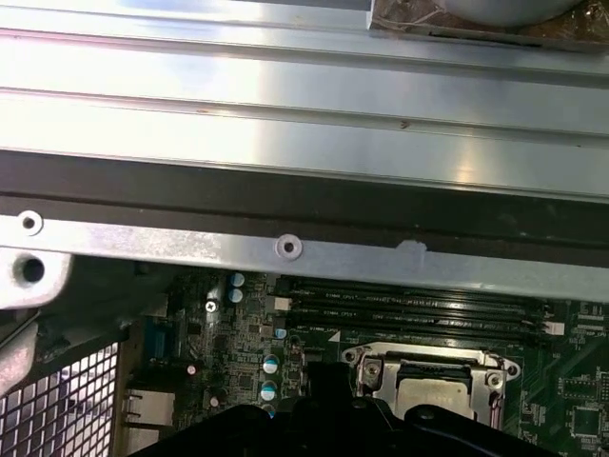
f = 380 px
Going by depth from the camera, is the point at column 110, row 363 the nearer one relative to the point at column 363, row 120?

Yes

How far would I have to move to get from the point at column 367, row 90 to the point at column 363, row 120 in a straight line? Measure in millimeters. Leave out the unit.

20

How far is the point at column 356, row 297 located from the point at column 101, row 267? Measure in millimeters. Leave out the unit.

144

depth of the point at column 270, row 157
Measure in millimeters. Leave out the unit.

247

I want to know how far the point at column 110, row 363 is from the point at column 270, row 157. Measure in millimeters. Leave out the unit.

148

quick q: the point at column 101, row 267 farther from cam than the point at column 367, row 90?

No

